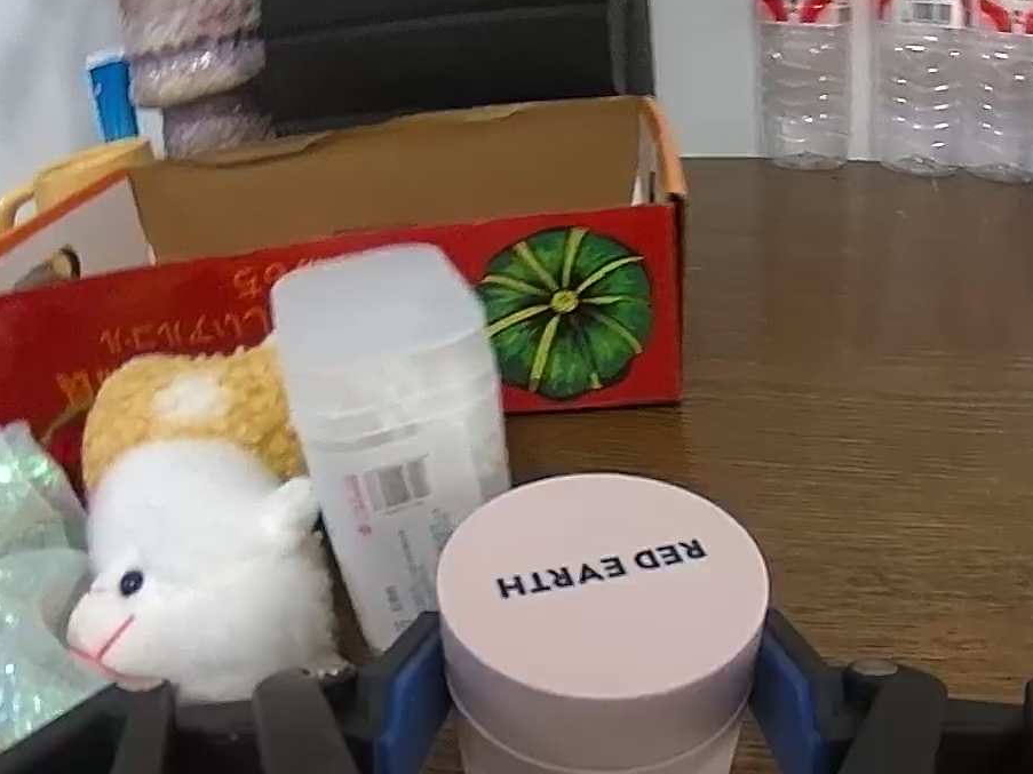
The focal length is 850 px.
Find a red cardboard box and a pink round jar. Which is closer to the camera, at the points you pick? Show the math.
Red cardboard box: pixel (50, 297), depth ≈ 26.2 cm
Pink round jar: pixel (603, 606), depth ≈ 12.1 cm
Depths: 12.1 < 26.2
Answer: pink round jar
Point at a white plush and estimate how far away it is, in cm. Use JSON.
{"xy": [215, 555], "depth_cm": 16.6}
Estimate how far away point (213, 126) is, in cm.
58.5
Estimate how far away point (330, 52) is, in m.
0.515
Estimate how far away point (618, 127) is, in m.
0.454
